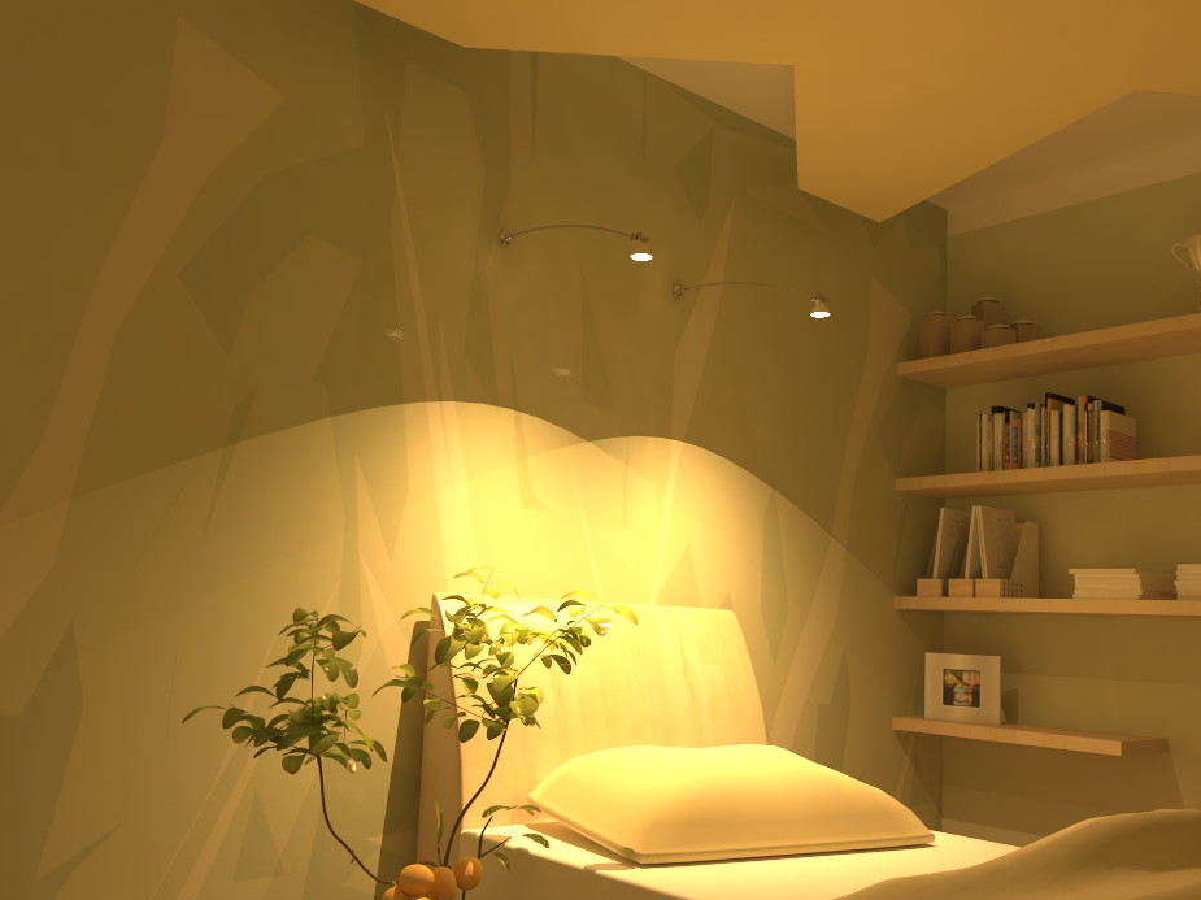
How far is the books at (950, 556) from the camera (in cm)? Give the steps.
Endpoints: (959, 510), (946, 594)
Physical size: about 28.6 cm
Size in the image = sqrt((959 - 946)^2 + (594 - 510)^2) = 85 px
Focal length: about 1150 px
Depth = focal length * physical size / size in the image = 1150 * 28.6 / 85 = 386.9 cm
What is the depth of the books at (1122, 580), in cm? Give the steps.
Endpoints: (1075, 581), (1174, 578)
Physical size: about 29.7 cm
Size in the image = sqrt((1174 - 1075)^2 + (581 - 578)^2) = 99 px
Depth = focal length * physical size / size in the image = 1150 * 29.7 / 99 = 345.0 cm
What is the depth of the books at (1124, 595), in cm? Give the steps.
Endpoints: (1074, 593), (1176, 596)
Physical size: about 30.4 cm
Size in the image = sqrt((1176 - 1074)^2 + (596 - 593)^2) = 102 px
Depth = focal length * physical size / size in the image = 1150 * 30.4 / 102 = 342.7 cm
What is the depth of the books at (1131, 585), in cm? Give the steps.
Endpoints: (1074, 581), (1174, 586)
Physical size: about 29.8 cm
Size in the image = sqrt((1174 - 1074)^2 + (586 - 581)^2) = 100 px
Depth = focal length * physical size / size in the image = 1150 * 29.8 / 100 = 342.7 cm
